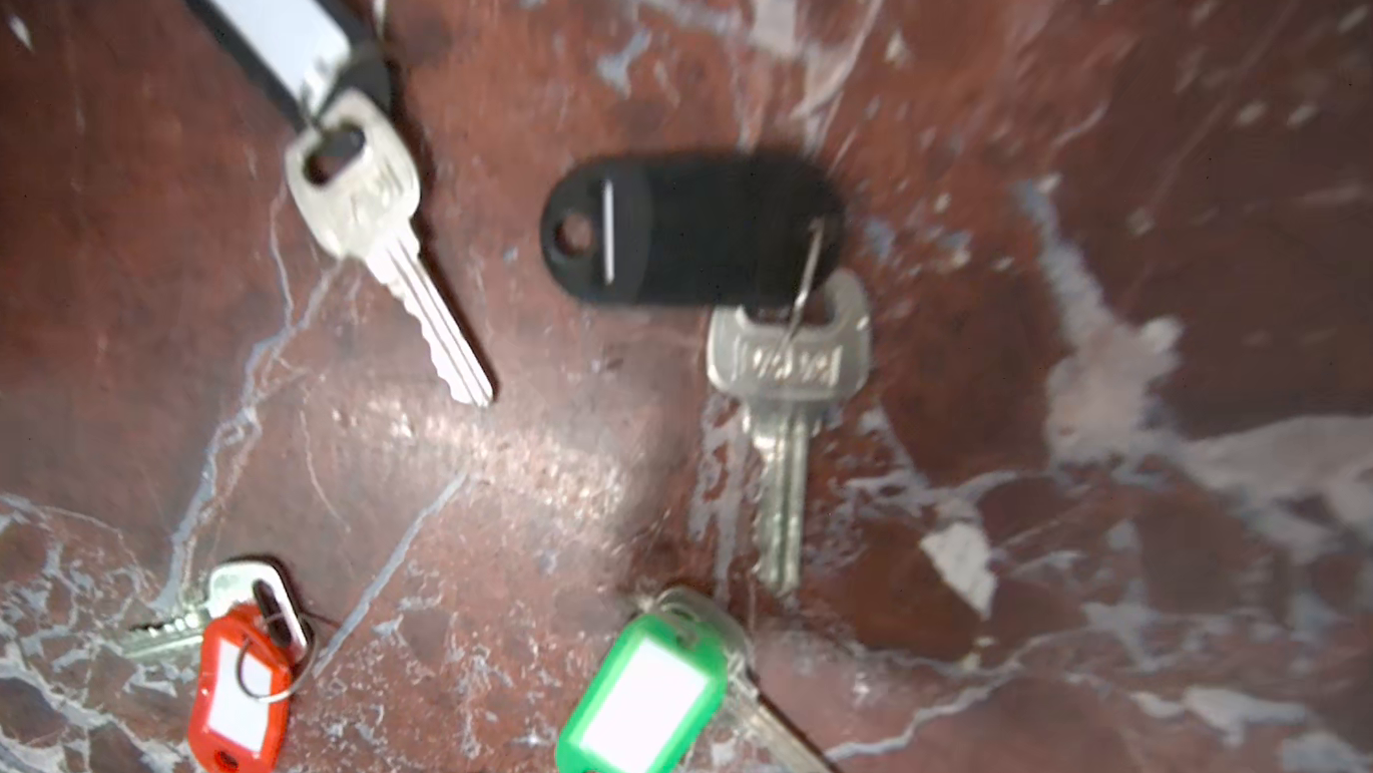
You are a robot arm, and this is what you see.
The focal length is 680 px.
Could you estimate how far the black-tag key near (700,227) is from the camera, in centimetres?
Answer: About 10.6 centimetres
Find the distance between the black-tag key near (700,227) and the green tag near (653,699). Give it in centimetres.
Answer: About 7.5 centimetres
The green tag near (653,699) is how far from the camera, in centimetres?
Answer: About 11.8 centimetres
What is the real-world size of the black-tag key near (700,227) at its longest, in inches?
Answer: About 1.9 inches
